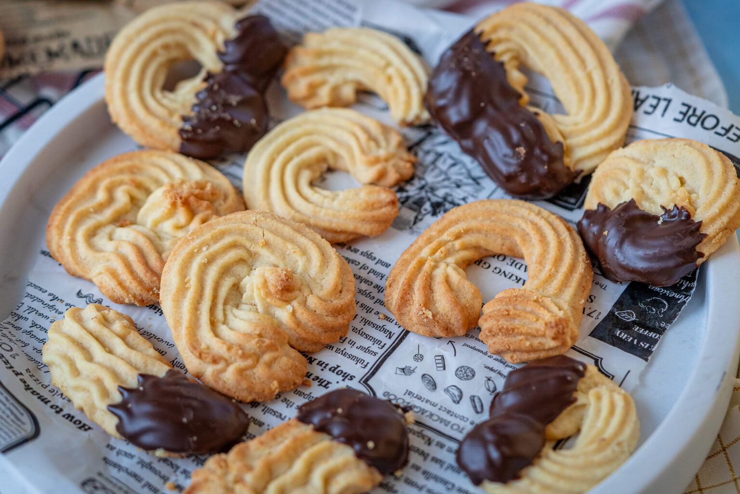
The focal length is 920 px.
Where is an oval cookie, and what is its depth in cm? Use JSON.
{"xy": [135, 387], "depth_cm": 26.0}
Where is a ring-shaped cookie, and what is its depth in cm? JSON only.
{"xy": [511, 310], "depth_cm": 27.2}
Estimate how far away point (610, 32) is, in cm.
35.8
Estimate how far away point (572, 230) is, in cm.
29.4
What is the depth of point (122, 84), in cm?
32.9
